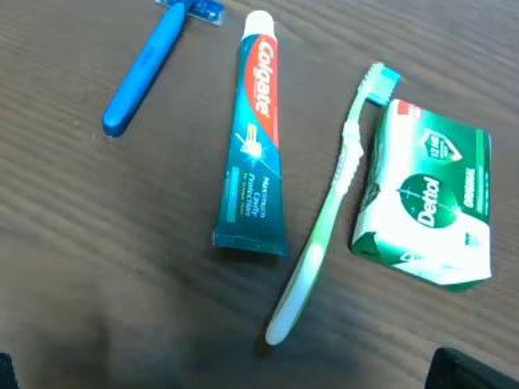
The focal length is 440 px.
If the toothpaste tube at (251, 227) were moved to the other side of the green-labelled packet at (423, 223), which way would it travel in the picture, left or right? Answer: right
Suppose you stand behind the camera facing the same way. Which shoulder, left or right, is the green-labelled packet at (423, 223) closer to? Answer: right
